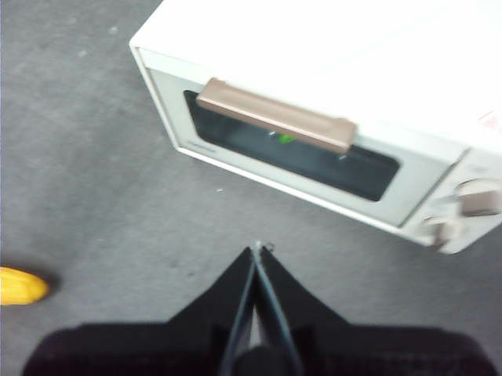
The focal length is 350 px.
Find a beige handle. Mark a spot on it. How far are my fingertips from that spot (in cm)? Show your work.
Where the fingertips would meet: at (257, 255), depth ~ 13.4 cm
Beige handle: at (332, 133), depth ~ 27.4 cm
Ahead = object depth - fingertip depth = 27.4 - 13.4 = 14.0 cm
Right of the fingertips ~ 5.8 cm
Down from the fingertips ~ -6.7 cm
Distance = sqrt(ahead**2 + right**2 + down**2) = sqrt(14.0**2 + 5.8**2 + (-6.7)**2) = 16.6 cm
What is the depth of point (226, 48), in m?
0.301
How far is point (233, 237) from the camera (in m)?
0.435
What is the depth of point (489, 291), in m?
0.396
